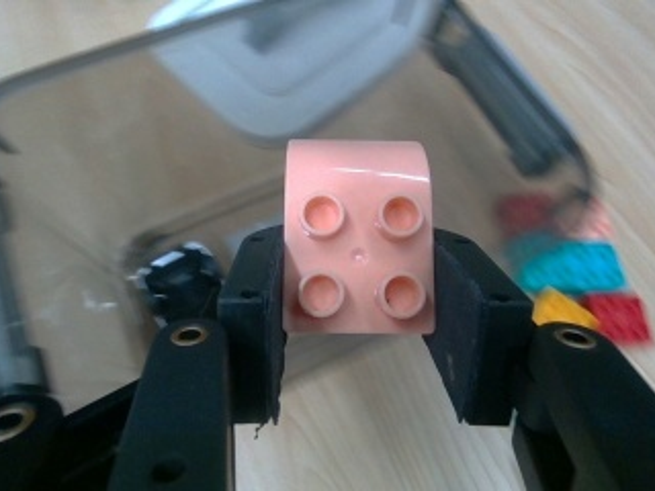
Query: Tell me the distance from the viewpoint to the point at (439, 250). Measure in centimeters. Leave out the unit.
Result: 9.9
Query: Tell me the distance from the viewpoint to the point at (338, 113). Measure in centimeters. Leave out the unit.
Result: 34.6
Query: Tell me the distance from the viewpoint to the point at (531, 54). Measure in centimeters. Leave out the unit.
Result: 38.4
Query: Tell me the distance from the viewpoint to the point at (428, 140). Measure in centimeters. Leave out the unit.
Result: 34.2
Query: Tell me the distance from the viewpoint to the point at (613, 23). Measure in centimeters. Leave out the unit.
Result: 40.5
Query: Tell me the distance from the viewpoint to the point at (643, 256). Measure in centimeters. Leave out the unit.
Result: 31.6
